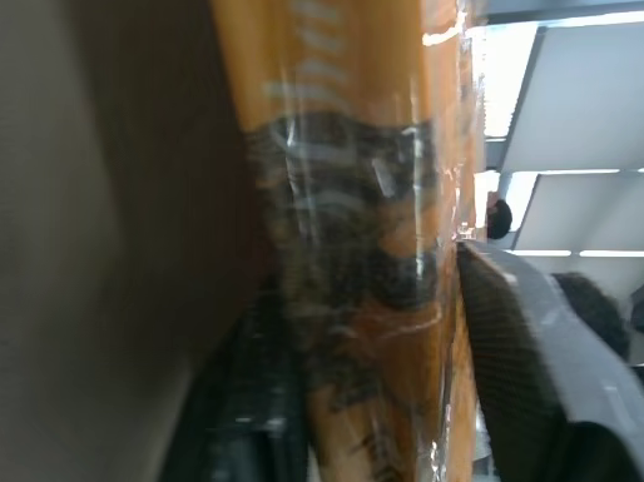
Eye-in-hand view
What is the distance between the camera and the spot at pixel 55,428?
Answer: 7.0 centimetres.
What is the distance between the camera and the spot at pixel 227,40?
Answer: 6.0 centimetres.
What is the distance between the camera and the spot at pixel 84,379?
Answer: 7.0 centimetres.
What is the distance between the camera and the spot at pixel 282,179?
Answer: 6.4 centimetres.
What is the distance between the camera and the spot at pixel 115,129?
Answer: 7.6 centimetres.
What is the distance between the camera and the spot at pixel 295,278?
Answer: 6.7 centimetres.
